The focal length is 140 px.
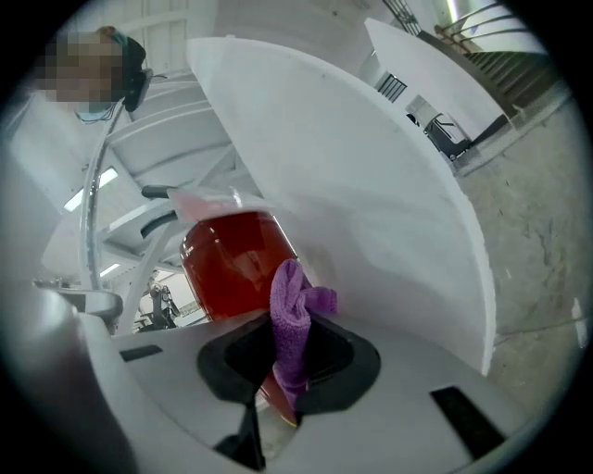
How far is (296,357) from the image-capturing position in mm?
87

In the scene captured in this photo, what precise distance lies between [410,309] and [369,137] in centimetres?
13.5

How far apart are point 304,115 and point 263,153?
102 millimetres

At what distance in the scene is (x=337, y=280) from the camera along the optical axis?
165 millimetres

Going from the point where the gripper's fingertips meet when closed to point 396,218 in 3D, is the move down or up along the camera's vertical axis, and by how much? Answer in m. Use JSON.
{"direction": "up", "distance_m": 0.066}

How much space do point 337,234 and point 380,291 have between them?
6.8cm

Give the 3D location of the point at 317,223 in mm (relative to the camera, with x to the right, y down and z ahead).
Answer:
(27, -17, 153)

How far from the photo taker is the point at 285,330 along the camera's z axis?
3.21 inches

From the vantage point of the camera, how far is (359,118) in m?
0.07

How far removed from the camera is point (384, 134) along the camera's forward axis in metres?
0.06

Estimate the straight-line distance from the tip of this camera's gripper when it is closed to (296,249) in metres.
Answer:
0.13

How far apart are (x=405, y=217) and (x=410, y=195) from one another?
14 millimetres

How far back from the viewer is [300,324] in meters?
0.08

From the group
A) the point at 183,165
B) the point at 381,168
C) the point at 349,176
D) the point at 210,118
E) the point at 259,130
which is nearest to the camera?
the point at 381,168

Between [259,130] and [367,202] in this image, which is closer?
[367,202]

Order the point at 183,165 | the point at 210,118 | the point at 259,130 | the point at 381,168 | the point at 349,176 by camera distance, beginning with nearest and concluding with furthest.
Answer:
1. the point at 381,168
2. the point at 349,176
3. the point at 259,130
4. the point at 210,118
5. the point at 183,165

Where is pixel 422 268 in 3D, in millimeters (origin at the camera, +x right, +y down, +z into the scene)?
(87, 20, 73)

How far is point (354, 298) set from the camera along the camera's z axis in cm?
15.1

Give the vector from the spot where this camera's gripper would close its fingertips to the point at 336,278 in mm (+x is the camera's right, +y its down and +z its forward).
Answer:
(61, -4, 59)

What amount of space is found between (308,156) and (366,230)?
8.4 centimetres

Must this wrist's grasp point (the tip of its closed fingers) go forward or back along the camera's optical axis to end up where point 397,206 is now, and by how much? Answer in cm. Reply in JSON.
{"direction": "back", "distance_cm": 3.1}

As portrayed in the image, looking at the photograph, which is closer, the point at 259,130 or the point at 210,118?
the point at 259,130

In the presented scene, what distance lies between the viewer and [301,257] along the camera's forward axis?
0.740ft

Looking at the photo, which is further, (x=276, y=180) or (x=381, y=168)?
(x=276, y=180)

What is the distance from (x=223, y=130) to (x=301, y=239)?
72.8cm

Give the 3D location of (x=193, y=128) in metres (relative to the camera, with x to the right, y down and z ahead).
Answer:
(-0.442, -0.489, 0.439)

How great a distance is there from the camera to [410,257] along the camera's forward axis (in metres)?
0.08
